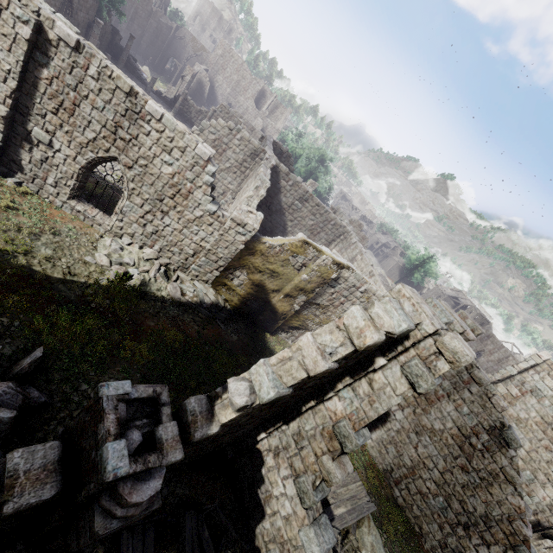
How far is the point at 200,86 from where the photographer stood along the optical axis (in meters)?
52.3

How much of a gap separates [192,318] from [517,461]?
50.4ft

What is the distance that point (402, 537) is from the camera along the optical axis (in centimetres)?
1248

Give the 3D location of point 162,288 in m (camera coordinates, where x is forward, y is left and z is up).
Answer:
(13.23, 5.48, -0.56)

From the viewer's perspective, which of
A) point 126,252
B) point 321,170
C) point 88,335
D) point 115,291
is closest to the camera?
point 88,335

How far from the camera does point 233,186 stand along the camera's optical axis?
21594mm

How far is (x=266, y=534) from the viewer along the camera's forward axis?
7926 mm

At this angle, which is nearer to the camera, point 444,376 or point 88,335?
point 88,335

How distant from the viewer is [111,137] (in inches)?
438

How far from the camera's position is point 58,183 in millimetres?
12047

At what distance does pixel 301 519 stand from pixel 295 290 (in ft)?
31.4

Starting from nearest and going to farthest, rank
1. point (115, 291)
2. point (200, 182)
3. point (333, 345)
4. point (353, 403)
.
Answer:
1. point (333, 345)
2. point (353, 403)
3. point (115, 291)
4. point (200, 182)

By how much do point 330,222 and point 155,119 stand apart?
1591cm

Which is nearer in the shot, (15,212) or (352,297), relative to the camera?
(15,212)

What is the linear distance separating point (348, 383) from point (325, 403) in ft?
3.48

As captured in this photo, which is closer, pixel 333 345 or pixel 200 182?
pixel 333 345

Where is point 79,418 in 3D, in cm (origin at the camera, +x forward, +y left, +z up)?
(466, 333, -240)

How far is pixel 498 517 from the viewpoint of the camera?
11625 mm

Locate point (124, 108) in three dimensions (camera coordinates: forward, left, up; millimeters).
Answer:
(10555, 5789, 6415)

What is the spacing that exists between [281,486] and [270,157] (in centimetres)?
1834

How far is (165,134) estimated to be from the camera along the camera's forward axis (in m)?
11.1

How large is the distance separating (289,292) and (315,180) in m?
43.9

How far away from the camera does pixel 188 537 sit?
7.11 m
